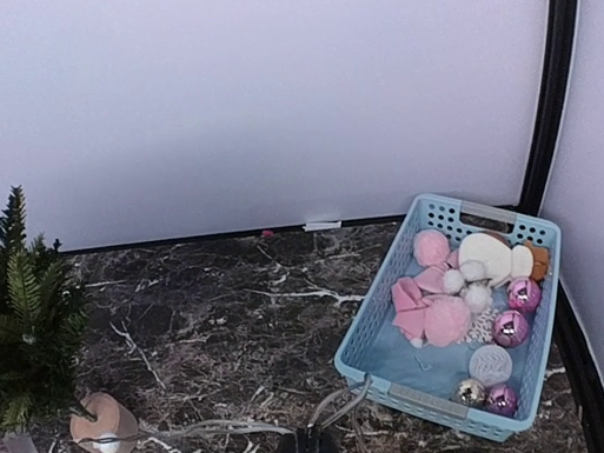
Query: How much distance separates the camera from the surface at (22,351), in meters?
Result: Its depth is about 0.270 meters.
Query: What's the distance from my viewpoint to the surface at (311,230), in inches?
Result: About 26.8 inches.
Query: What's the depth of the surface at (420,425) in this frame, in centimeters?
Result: The surface at (420,425) sits about 39.7 centimeters away.
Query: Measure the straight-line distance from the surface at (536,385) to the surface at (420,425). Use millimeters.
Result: Best guess: 138 millimeters.
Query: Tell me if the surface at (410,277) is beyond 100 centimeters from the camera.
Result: no
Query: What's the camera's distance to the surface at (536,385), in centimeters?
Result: I'd estimate 32.5 centimeters.
